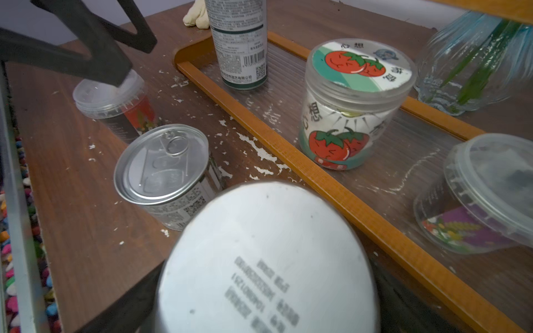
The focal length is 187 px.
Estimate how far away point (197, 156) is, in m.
0.15
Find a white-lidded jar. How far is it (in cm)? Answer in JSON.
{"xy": [268, 260], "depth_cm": 7.0}
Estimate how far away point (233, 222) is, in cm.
7.7
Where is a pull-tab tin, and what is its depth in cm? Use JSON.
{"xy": [161, 169], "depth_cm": 14.9}
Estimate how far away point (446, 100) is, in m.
0.25
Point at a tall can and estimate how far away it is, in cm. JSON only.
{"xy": [239, 43], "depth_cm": 22.4}
